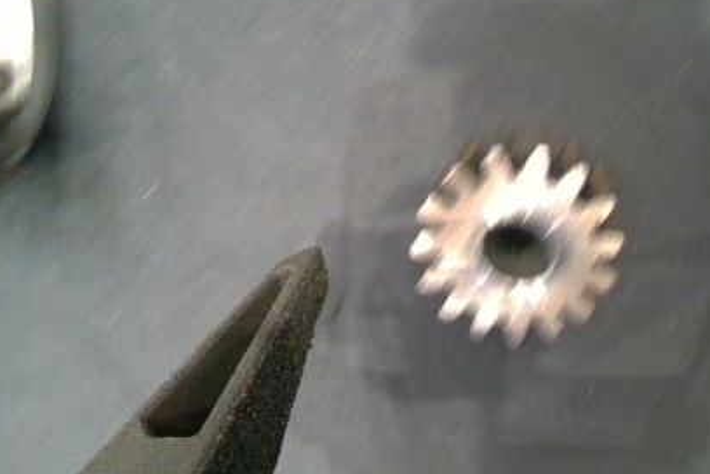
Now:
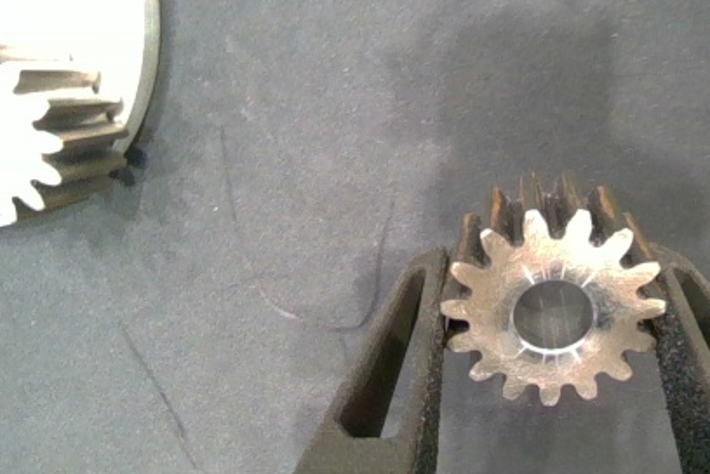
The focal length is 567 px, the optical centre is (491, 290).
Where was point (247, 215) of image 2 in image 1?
[193, 192]
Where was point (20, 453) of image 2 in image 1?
[5, 447]
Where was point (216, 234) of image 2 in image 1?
[162, 215]
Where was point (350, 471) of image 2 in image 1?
on the gripper
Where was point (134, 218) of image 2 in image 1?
[69, 201]
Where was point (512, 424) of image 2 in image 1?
[517, 415]
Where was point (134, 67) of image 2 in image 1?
[24, 18]
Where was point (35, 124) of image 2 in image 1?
out of view
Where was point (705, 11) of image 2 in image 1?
out of view
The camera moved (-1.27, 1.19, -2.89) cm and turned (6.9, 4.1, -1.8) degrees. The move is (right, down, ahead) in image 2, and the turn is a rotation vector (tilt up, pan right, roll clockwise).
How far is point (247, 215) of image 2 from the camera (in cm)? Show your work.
In image 1: (193, 192)
Lens distortion: small
With the camera's turn undone = (193, 192) rotated by (-6.9, -4.1, 1.8) degrees = (146, 249)
Shift in x = 146 - 247 = -101 px
Pixels from centre = 146 - 491 = -345 px
Depth = (focal length * move right - pixels from centre * move ahead) / shift = (567 * (-1.27) - (-345) * (-2.89)) / (-101) = (-720.09 - 997.05) / (-101) = -1717.14 / (-101) = 17.0 cm
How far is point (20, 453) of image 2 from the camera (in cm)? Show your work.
In image 1: (5, 447)
Lens distortion: small
With the camera's turn undone = (5, 447) rotated by (-6.9, -4.1, 1.8) degrees = (-100, 519)
Shift in x = -100 - 20 = -120 px
Pixels from centre = -100 - 491 = -591 px
Depth = (focal length * move right - pixels from centre * move ahead) / shift = (567 * (-1.27) - (-591) * (-2.89)) / (-120) = (-720.09 - 1707.99) / (-120) = -2428.08 / (-120) = 20.2 cm
